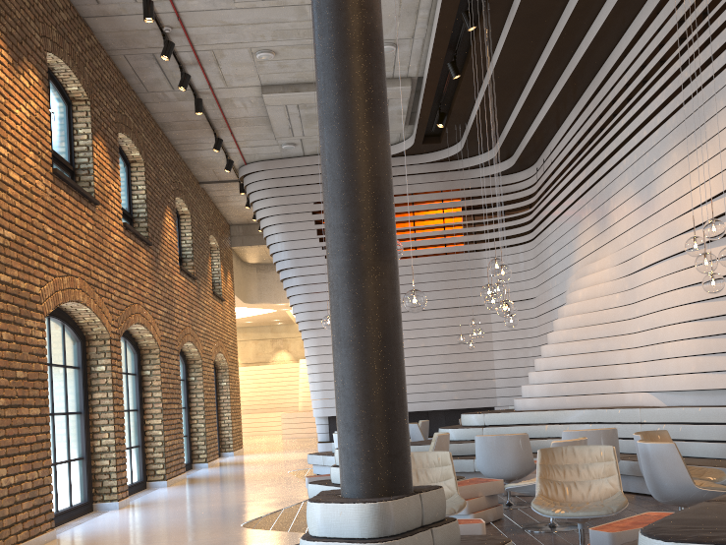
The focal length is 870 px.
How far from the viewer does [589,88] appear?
12431 mm

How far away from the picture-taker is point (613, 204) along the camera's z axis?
36.8 feet

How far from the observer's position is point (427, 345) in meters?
17.0

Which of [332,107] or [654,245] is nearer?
[332,107]

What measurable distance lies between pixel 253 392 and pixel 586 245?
2502 centimetres

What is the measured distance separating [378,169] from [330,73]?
559 mm

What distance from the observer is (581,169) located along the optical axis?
503 inches

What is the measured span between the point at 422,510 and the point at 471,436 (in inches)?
290

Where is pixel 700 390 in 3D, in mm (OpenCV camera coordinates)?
(3793, 1318, 9635)

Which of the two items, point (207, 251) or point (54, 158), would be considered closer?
point (54, 158)

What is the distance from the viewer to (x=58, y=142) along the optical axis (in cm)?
1064

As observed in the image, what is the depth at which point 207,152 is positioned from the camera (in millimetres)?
17070

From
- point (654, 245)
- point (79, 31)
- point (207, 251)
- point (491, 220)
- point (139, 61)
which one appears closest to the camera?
point (654, 245)

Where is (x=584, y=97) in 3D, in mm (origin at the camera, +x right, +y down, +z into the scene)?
(3188, -2496, 12772)

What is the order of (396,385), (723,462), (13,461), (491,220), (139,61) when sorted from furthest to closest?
(491,220)
(139,61)
(723,462)
(13,461)
(396,385)

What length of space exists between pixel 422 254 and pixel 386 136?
12.6 m

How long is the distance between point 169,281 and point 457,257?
18.2 ft

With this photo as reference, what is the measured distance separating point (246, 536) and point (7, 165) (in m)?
4.09

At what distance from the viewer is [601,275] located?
11473mm

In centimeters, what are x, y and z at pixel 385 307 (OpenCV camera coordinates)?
(11, 18, 440)

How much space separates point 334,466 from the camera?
346 inches

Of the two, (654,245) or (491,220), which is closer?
(654,245)

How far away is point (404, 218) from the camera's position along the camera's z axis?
57.0 feet
